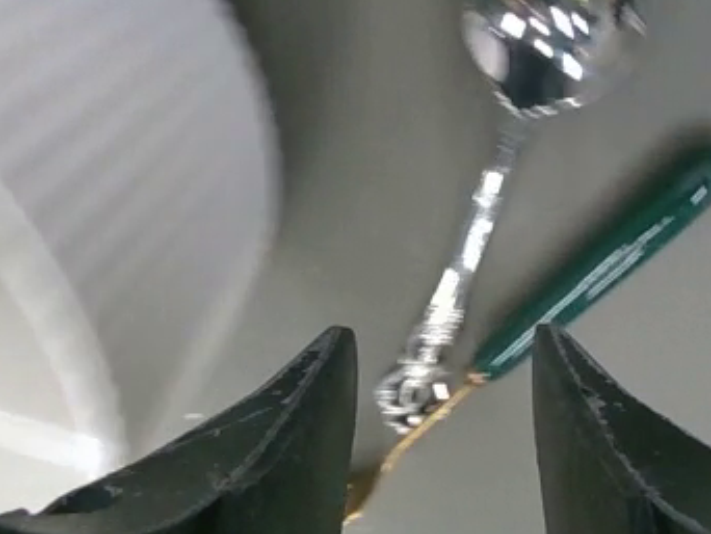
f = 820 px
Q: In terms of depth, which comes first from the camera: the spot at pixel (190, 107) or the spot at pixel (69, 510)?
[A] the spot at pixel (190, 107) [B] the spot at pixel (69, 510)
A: [B] the spot at pixel (69, 510)
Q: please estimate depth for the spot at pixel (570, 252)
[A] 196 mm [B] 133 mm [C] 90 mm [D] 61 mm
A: [A] 196 mm
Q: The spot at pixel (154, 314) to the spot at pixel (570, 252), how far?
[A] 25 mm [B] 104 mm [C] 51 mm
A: [B] 104 mm
